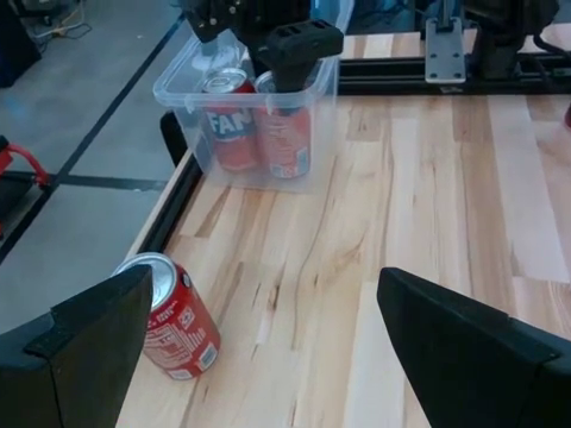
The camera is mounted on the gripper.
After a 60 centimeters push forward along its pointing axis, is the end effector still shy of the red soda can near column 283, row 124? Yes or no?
No.
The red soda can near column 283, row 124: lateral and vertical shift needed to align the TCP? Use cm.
right by 4.2 and up by 0.9
